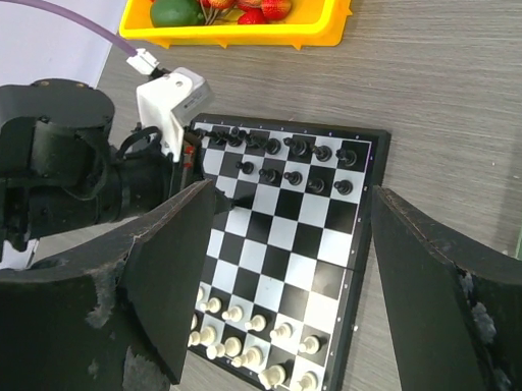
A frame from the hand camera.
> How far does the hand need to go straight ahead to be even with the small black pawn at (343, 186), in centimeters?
14.0 centimeters
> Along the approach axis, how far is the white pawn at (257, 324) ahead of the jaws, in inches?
1.6 inches
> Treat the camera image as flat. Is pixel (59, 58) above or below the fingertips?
Above
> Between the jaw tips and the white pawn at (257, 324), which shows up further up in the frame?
The jaw tips
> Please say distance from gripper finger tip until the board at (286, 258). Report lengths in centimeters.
28.9 centimeters
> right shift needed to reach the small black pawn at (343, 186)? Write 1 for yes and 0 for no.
1
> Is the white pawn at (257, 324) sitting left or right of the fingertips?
Left
